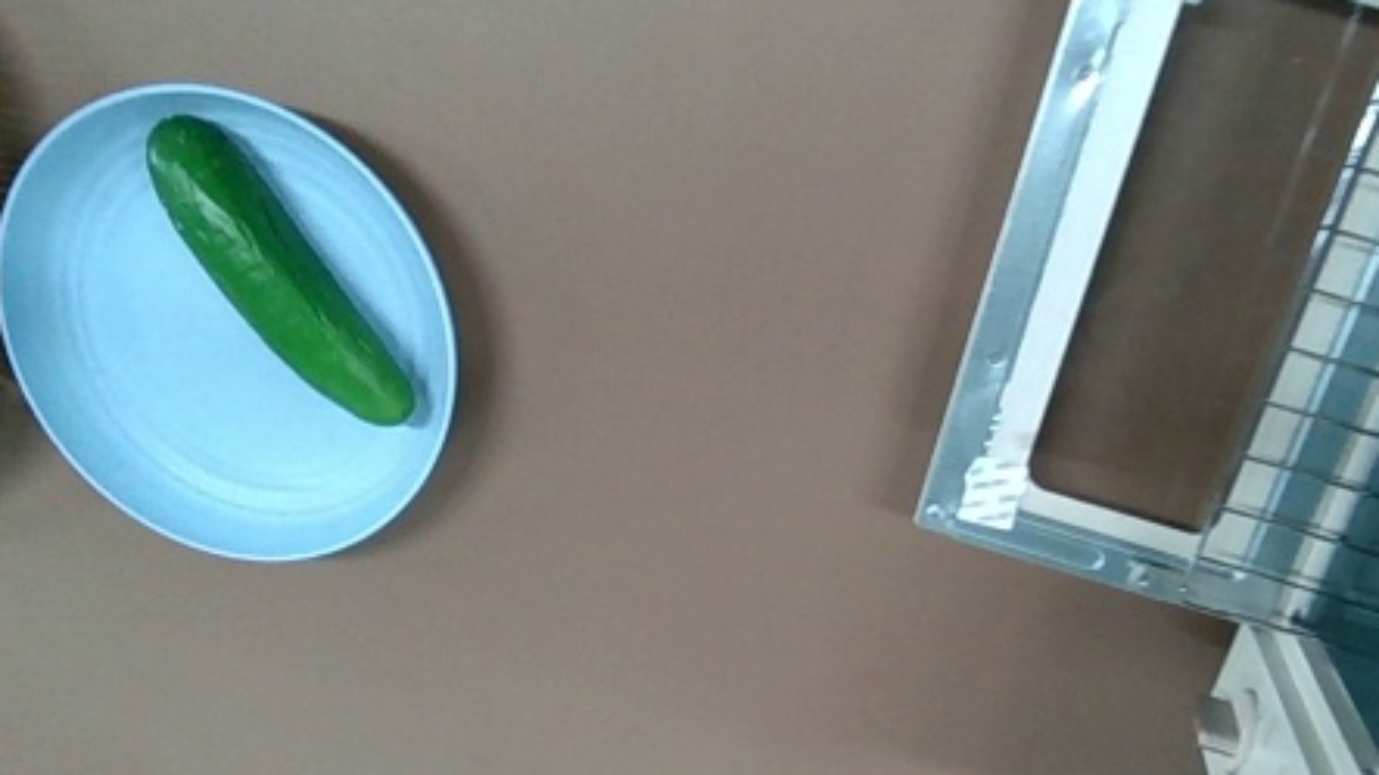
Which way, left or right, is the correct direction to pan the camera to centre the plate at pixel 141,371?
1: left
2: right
1: left
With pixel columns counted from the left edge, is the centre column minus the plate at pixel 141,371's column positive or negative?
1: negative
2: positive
2: positive
